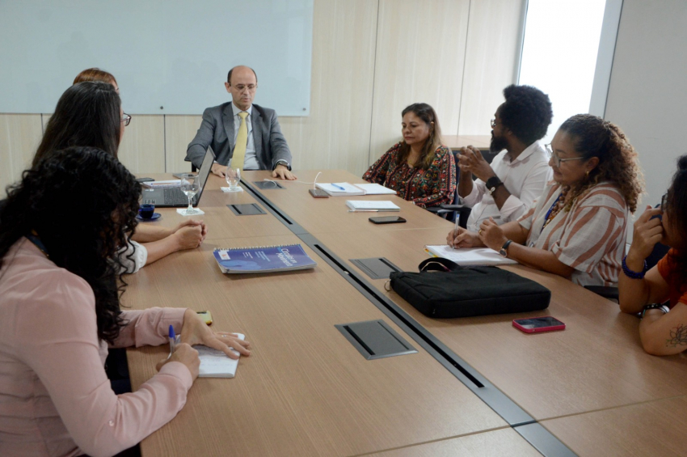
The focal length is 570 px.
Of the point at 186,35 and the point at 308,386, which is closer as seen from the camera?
the point at 308,386

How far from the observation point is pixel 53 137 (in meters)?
1.89

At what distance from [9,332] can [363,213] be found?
2.04m

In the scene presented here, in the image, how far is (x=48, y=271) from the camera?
3.28 ft

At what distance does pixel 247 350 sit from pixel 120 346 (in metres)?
0.31

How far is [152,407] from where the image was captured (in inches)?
42.3

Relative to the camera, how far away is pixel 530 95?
3.08m

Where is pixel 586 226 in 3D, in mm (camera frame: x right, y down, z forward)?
(859, -6, 2023)

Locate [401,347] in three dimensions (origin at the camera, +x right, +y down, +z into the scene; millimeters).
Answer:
(146, 299, 1440)

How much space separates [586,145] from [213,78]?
143 inches

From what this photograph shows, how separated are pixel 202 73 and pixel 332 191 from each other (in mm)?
2281

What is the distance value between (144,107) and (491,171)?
122 inches

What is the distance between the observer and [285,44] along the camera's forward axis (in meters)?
5.11

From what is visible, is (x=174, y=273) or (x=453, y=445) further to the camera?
(x=174, y=273)

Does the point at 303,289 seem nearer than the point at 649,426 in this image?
No

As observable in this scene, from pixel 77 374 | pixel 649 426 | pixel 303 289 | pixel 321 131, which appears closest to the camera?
pixel 77 374

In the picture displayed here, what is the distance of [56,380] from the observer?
95cm

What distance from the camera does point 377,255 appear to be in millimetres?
2199

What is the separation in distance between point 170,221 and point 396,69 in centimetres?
358

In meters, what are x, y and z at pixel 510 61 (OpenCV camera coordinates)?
(1.72, -1.72, 5.90)

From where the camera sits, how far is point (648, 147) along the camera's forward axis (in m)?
4.51

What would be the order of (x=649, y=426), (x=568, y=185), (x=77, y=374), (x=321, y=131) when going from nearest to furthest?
(x=77, y=374), (x=649, y=426), (x=568, y=185), (x=321, y=131)

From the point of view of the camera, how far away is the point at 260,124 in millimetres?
4199
